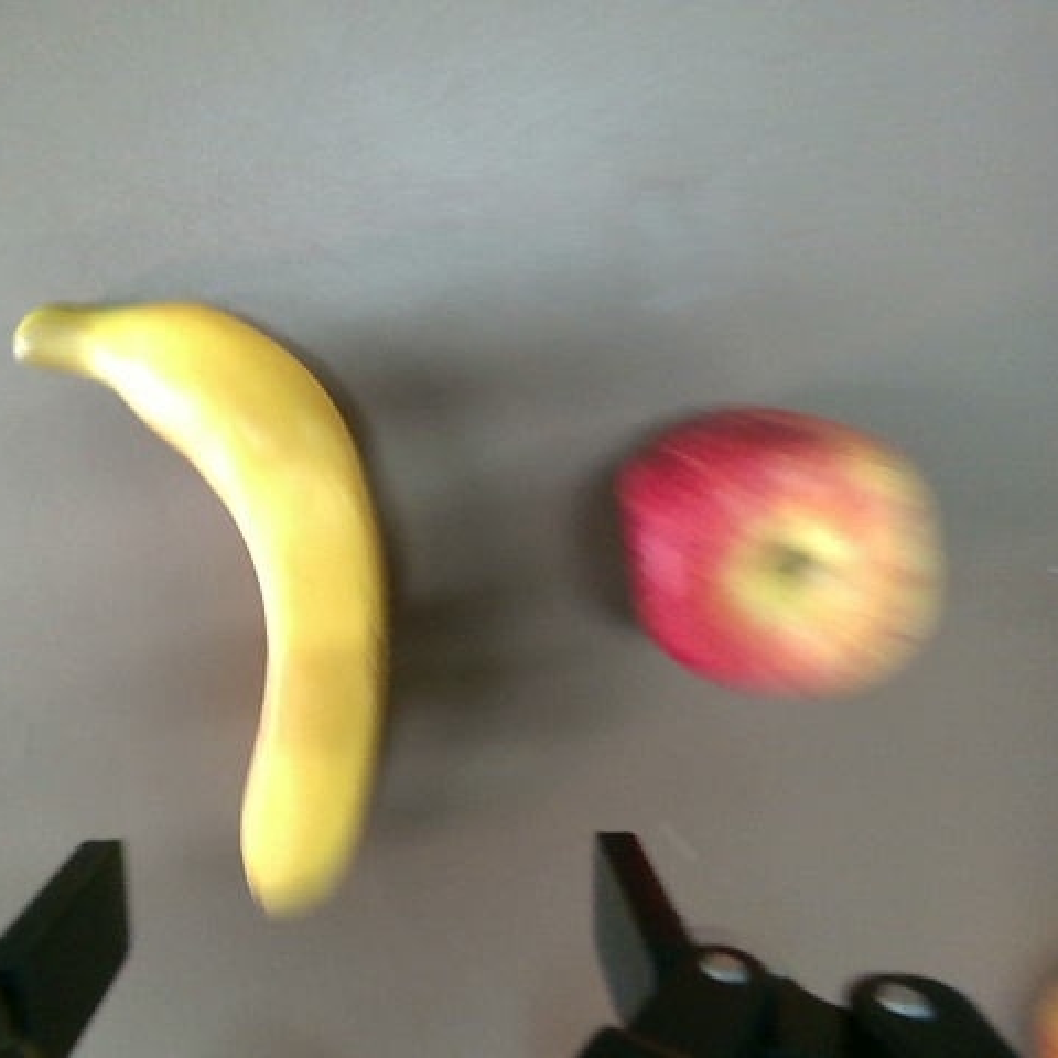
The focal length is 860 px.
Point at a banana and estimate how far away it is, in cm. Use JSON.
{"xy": [223, 395], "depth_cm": 21.5}
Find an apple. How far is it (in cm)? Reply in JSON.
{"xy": [781, 530], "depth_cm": 19.0}
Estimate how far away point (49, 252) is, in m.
0.229
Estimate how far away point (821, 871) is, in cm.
28.7
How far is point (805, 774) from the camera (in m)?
0.275
